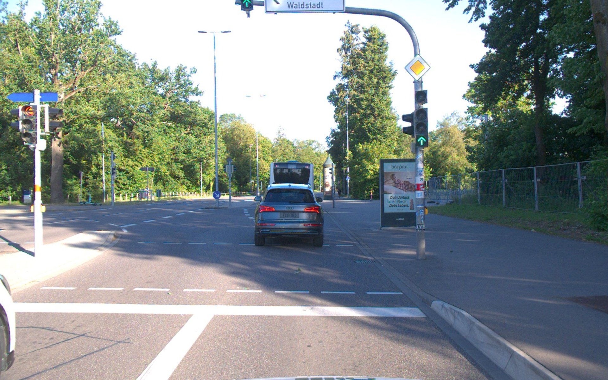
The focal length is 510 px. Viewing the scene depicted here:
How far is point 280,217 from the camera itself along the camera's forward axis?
41.0 feet

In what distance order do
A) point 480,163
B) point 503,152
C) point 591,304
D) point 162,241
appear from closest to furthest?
point 591,304
point 162,241
point 503,152
point 480,163

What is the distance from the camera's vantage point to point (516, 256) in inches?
419

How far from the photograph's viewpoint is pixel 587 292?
6849 mm

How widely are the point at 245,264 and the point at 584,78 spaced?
10.5 meters

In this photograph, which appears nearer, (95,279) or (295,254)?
(95,279)

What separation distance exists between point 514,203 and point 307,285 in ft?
61.4

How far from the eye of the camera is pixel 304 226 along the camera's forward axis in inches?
504

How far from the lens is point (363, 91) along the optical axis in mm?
75052

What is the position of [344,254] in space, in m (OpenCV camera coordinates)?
(0.85, 1.56, 12.37)

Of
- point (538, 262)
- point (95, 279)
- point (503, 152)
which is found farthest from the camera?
point (503, 152)

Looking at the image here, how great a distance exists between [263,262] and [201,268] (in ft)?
4.72

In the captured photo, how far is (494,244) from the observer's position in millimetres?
12601

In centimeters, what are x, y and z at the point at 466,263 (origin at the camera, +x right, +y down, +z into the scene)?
(312, 145, 1011)

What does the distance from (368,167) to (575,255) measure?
5086 cm

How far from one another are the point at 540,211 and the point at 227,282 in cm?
1717

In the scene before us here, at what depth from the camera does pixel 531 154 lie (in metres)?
25.7

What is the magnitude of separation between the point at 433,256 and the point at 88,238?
32.0ft

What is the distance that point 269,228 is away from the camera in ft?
41.8

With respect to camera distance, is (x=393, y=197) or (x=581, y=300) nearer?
(x=581, y=300)

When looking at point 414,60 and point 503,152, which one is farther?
point 503,152

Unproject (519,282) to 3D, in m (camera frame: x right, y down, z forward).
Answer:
(3.22, 1.40, 7.85)

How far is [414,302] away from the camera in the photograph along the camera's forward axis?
716cm
